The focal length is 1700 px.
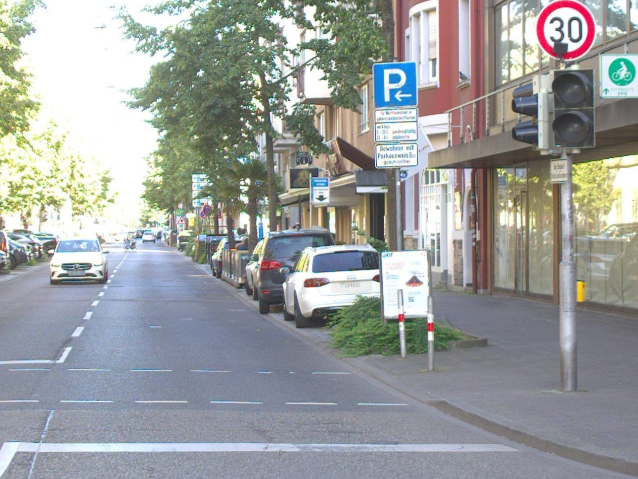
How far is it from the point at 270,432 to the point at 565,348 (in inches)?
378

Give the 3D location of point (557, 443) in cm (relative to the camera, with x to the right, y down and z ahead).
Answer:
(181, 153, 1294)

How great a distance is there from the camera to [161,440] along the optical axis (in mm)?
13184

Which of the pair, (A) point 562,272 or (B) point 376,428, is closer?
(B) point 376,428

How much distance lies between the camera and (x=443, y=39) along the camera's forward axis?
141 feet

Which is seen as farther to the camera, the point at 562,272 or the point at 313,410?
the point at 562,272

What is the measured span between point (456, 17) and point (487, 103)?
4.00 m

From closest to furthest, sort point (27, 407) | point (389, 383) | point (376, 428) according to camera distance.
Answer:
point (376, 428) < point (27, 407) < point (389, 383)

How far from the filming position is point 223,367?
21.1m

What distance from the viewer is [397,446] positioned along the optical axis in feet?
43.2

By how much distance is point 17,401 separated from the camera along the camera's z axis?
53.4 ft

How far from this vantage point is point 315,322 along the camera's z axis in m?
29.7

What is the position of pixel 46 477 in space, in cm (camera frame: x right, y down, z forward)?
(-179, 155, 1109)

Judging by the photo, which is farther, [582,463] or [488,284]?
[488,284]

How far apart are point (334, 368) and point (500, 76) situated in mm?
17698

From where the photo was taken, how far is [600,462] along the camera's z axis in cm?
1195

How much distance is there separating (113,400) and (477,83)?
25.2 m

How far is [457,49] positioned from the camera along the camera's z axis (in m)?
42.1

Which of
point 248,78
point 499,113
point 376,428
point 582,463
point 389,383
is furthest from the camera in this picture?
point 248,78

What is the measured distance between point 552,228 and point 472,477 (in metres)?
22.4

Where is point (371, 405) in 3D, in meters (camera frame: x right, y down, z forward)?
(0.52, 1.63, 16.81)

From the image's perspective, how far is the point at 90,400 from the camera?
16374 mm

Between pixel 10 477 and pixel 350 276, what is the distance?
18.2 m
